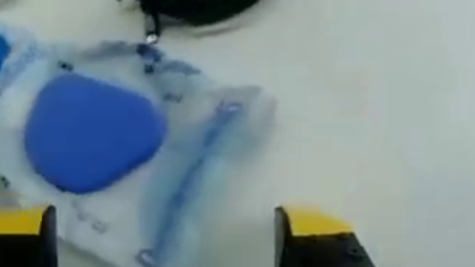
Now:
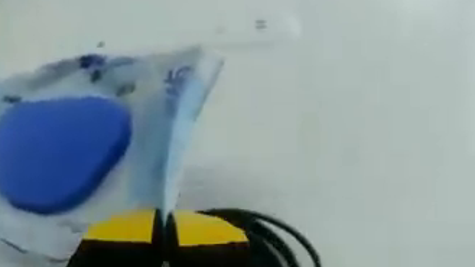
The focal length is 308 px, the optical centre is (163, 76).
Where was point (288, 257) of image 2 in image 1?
out of view
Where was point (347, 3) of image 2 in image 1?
out of view
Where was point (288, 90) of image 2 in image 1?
out of view
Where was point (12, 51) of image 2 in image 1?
out of view
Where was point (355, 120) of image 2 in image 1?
out of view
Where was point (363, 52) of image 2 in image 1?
out of view
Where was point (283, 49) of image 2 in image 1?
out of view
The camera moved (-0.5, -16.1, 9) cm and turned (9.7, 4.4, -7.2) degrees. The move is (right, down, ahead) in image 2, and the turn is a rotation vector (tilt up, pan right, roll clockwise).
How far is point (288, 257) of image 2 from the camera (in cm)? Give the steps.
Match in image 1: out of view, so can't triangulate
Depth ≈ 14.7 cm
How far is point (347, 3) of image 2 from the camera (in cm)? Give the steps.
Match in image 1: out of view, so can't triangulate
Depth ≈ 32.1 cm
